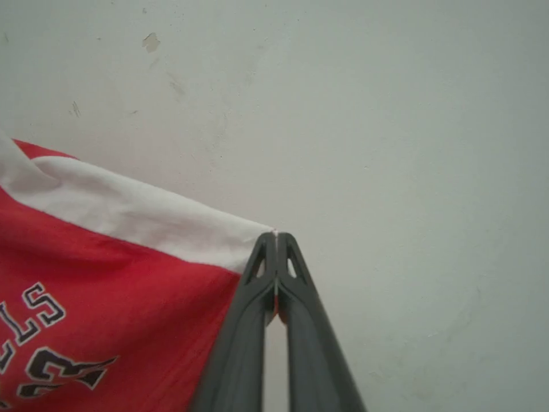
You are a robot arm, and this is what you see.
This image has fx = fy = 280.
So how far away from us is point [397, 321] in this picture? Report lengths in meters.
0.22m
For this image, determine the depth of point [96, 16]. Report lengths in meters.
0.25m
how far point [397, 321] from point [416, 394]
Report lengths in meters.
0.06m
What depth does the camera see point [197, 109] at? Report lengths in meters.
0.24m
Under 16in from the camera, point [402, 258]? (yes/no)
yes
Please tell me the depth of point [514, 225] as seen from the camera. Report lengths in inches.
8in
